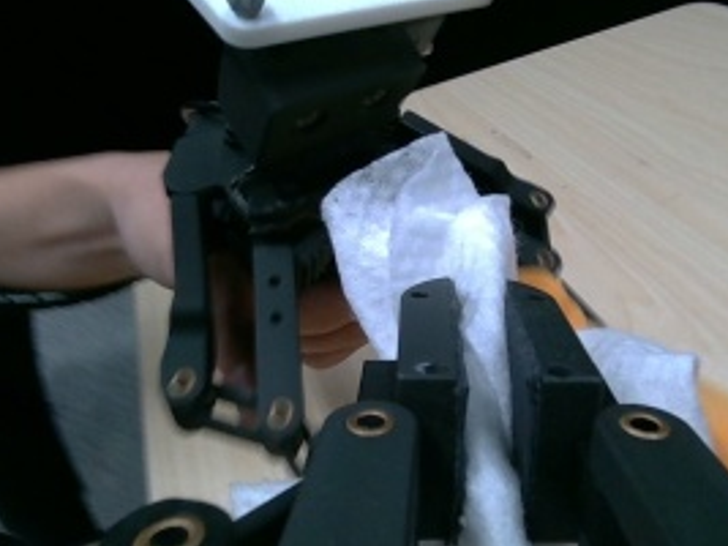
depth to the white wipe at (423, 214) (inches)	5.1
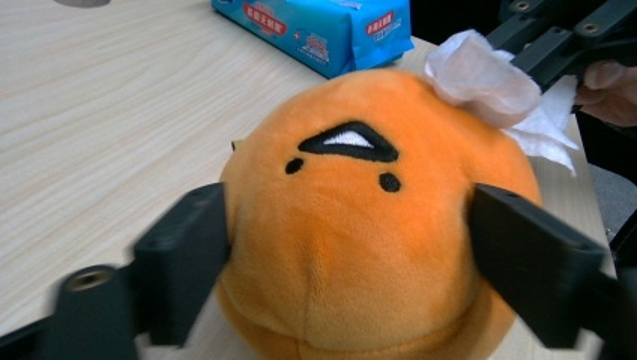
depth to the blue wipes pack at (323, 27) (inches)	11.2
